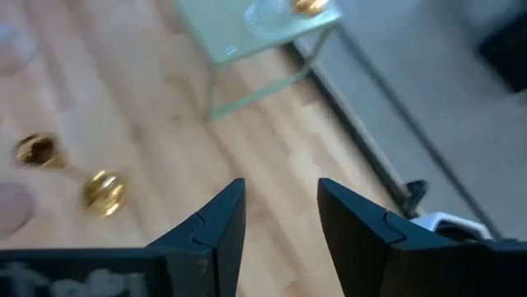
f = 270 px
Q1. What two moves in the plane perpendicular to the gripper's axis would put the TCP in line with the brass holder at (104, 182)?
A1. Go 24.7 centimeters to the left and 13.5 centimeters down.

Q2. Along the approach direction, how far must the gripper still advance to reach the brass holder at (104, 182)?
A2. About 25.9 centimeters, forward only.

